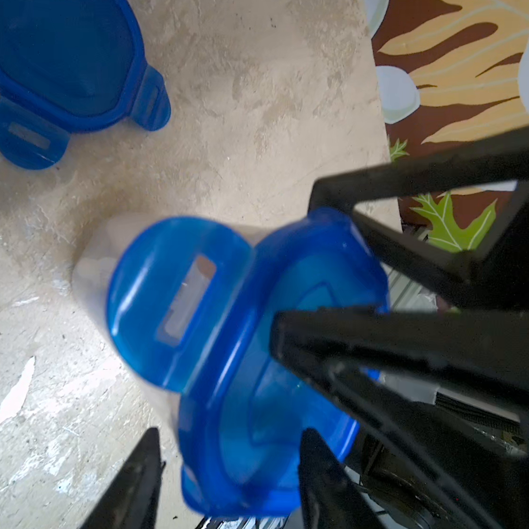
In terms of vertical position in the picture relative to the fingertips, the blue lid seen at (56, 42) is further up.
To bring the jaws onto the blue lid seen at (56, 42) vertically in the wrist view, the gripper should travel 111 millimeters up.
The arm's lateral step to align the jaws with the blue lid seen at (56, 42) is 89 millimeters to the left.
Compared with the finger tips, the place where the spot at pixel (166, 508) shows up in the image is lower.
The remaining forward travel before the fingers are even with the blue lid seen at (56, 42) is 134 millimeters.
